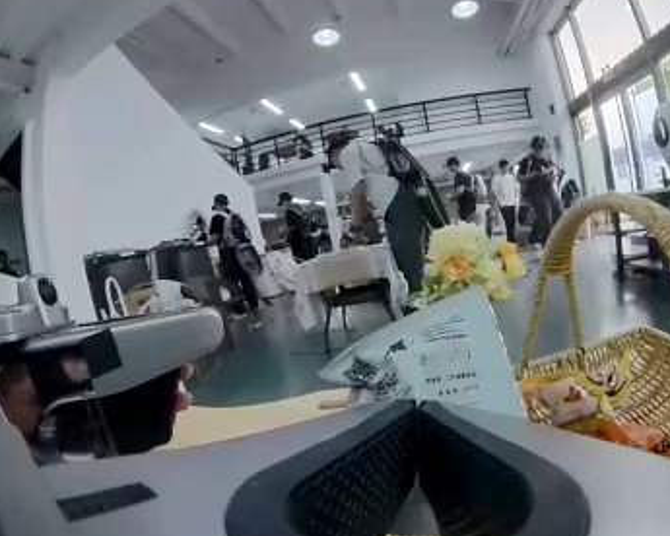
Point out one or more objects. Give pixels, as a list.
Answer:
- white printed packet (426, 356)

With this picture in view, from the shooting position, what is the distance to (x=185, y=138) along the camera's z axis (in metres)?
3.86

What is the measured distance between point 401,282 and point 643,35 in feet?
14.19

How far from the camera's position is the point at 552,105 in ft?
13.26

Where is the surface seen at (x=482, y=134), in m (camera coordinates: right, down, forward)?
(2.941, -2.824, 5.221)

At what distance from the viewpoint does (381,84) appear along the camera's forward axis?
571.4cm

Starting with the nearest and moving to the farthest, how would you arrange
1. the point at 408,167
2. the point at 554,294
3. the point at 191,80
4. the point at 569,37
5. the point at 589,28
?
the point at 408,167 → the point at 554,294 → the point at 589,28 → the point at 569,37 → the point at 191,80

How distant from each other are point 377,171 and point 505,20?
6.17 metres

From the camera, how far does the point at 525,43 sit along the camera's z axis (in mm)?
4271

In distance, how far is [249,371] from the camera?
207.4cm

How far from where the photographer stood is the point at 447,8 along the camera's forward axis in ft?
14.54

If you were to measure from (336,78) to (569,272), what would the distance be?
7024 millimetres

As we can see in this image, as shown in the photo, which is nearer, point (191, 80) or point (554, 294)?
point (554, 294)

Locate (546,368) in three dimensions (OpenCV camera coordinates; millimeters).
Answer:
(158, 81, 181)

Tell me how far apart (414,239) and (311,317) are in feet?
2.81

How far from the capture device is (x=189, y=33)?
495.1 centimetres

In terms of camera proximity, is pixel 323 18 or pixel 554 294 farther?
pixel 323 18

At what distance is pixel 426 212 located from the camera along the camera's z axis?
1.65 meters
